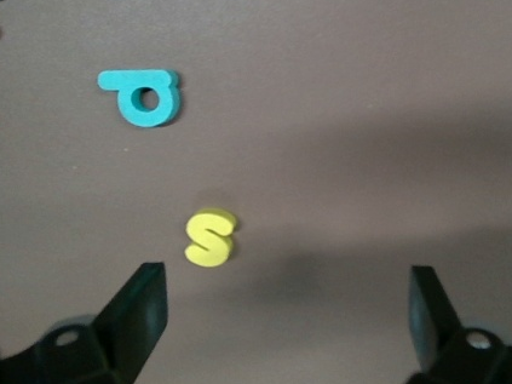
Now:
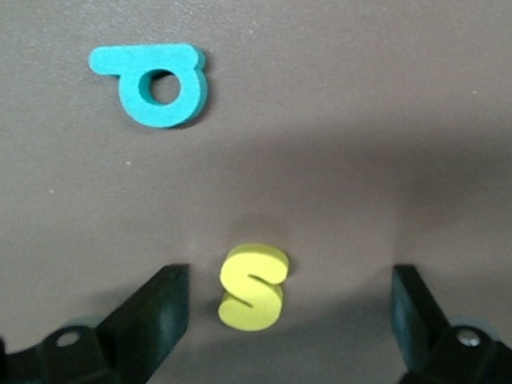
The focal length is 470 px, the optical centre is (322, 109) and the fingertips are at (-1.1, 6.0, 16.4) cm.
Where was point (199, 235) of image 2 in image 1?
[173, 201]
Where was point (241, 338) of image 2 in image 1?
[203, 272]
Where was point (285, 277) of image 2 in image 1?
[232, 231]
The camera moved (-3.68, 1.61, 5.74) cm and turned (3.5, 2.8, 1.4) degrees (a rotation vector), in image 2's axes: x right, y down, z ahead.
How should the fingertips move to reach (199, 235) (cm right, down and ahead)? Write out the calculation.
Match in image 1: (173, 201)
Lens distortion: small
Corrected for the turn = (173, 201) rotated by (-3.5, -2.8, -1.4) degrees = (148, 237)
Shift in x = 148 - 199 = -51 px
Pixels from centre = 148 - 322 = -174 px
Depth = (focal length · move right - pixels from centre · move ahead) / shift = (470 · (-3.68) - (-174) · 5.74) / (-51) = (-1729.6 - (-998.76)) / (-51) = -730.84 / (-51) = 14.3 cm
Right of the camera = (x - centre x) · depth / focal length = (199 - 322) · 14.3 / 470 = -3.7 cm
Down from the camera = (y - centre y) · depth / focal length = (235 - 109) · 14.3 / 470 = 3.8 cm
Offset = (right, down, depth) - fingertips = (-3.7, 3.8, 14.3) - (-1.1, 6.0, 16.4) = (-2.6, -2.2, -2.1) cm
Between the fingers? no
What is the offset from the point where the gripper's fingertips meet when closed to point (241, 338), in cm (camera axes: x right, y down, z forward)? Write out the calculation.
Match in image 1: (203, 272)
Lens distortion: small
Corrected for the turn = (203, 272) rotated by (-3.5, -2.8, -1.4) degrees = (180, 311)
Shift in x = 180 - 241 = -61 px
Pixels from centre = 180 - 322 = -142 px
Depth = (focal length · move right - pixels from centre · move ahead) / shift = (470 · (-3.68) - (-142) · 5.74) / (-61) = (-1729.6 - (-815.08)) / (-61) = -914.52 / (-61) = 15.0 cm
Right of the camera = (x - centre x) · depth / focal length = (241 - 322) · 15.0 / 470 = -2.6 cm
Down from the camera = (y - centre y) · depth / focal length = (338 - 109) · 15.0 / 470 = 7.3 cm
Offset = (right, down, depth) - fingertips = (-2.6, 7.3, 15.0) - (-1.1, 6.0, 16.4) = (-1.5, 1.3, -1.4) cm
Between the fingers? maybe
